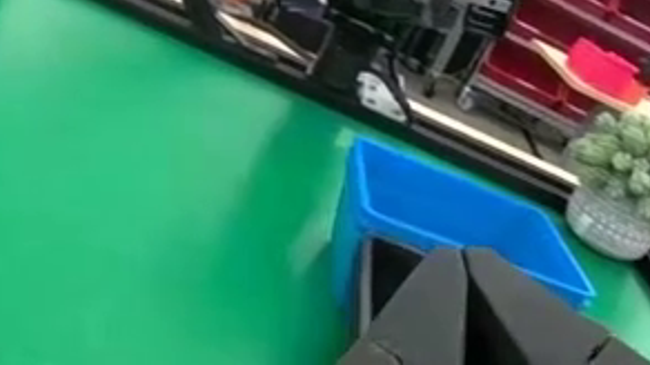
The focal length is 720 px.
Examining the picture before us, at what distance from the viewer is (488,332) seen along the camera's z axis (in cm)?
8.3

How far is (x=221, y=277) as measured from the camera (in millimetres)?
403

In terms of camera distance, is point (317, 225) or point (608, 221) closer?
point (317, 225)

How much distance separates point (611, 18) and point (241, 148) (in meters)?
4.105

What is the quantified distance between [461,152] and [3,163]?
1.531 ft

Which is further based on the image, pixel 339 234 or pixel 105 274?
pixel 339 234

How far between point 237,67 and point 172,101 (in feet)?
0.513

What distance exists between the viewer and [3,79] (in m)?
0.499

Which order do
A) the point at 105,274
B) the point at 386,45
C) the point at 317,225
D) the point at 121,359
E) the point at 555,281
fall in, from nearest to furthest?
the point at 121,359 < the point at 105,274 < the point at 555,281 < the point at 317,225 < the point at 386,45

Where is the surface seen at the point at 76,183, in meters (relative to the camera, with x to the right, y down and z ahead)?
(-0.140, 0.000, 0.425)

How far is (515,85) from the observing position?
4.558m

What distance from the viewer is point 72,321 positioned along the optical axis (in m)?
0.327

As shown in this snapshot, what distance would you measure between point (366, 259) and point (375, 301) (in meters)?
0.030

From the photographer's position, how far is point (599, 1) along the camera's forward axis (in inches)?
163.64

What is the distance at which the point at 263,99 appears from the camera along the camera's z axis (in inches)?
26.82

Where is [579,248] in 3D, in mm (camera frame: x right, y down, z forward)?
(248, 64, 683)

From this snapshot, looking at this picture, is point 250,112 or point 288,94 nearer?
point 250,112

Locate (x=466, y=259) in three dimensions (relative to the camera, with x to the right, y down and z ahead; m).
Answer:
(0.020, 0.011, 0.100)

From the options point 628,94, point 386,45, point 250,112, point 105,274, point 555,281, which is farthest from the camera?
point 628,94

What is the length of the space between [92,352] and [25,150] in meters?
0.167

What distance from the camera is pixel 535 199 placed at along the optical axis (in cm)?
75.6

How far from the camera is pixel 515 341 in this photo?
0.074m

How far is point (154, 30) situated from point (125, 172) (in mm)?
302
